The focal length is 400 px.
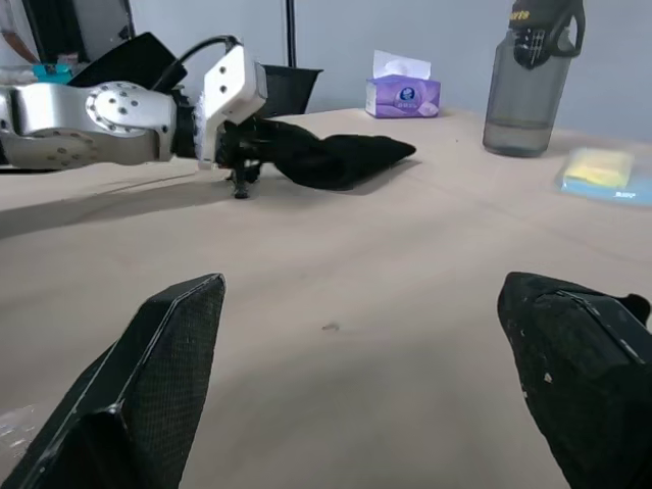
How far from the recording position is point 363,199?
14.36 inches

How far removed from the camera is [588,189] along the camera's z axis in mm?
380

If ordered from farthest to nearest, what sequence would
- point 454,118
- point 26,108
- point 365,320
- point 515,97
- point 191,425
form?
point 454,118
point 515,97
point 26,108
point 365,320
point 191,425

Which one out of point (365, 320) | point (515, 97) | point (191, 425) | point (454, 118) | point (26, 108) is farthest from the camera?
point (454, 118)

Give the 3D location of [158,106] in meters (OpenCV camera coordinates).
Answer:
(-0.136, -0.112, 0.324)

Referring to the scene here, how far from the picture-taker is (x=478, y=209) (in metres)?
0.342

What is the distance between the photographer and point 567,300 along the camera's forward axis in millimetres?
75

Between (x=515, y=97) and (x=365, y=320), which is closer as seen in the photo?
(x=365, y=320)

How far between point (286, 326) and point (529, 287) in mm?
137

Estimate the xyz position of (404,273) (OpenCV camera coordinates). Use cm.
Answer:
(4.9, 1.8, 24.9)

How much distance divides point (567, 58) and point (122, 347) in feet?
1.778

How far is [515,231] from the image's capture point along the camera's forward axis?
305 mm

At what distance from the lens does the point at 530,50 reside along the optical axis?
1.493 ft

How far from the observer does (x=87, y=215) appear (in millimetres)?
335

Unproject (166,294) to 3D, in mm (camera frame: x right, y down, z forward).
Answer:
(-31, 10, 79)

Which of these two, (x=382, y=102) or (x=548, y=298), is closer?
(x=548, y=298)

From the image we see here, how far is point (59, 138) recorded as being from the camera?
29.7 centimetres

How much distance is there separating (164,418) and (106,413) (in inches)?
0.46

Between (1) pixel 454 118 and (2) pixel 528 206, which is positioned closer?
(2) pixel 528 206

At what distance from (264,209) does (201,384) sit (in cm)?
26.9

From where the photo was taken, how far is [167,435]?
2.59 inches

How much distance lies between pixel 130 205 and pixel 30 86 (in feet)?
0.371

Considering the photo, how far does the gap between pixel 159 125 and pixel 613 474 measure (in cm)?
34.2
